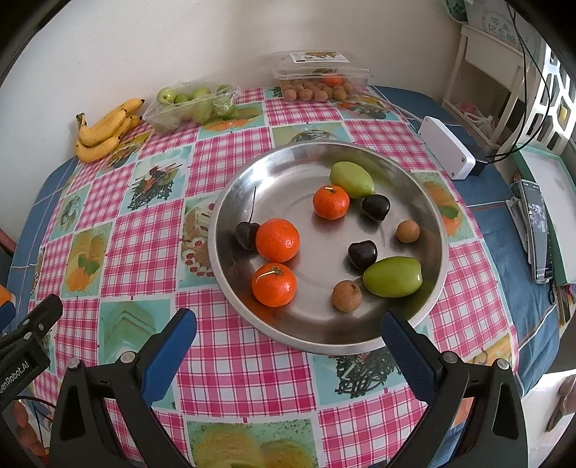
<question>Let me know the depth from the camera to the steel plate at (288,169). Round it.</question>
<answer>Roughly 10 inches.</answer>
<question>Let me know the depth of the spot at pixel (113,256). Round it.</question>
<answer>Roughly 9 inches.</answer>
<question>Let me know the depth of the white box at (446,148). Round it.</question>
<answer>Roughly 10 inches.</answer>
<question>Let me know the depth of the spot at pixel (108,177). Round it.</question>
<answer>Roughly 12 inches.</answer>
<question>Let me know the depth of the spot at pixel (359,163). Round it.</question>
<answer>Roughly 10 inches.</answer>
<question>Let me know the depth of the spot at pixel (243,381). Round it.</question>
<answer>Roughly 6 inches.</answer>
